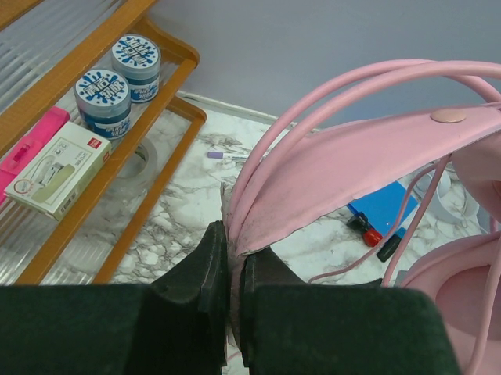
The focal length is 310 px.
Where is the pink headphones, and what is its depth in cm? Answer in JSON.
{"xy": [311, 175], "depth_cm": 11.1}
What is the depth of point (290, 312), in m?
0.032
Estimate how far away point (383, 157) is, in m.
0.104
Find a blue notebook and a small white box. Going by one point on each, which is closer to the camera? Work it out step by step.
Blue notebook: at (380, 206), depth ≈ 70.8 cm
Small white box: at (55, 179), depth ≈ 34.4 cm
Compare the depths: 34.4 < 70.8
Answer: small white box
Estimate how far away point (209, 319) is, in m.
0.064
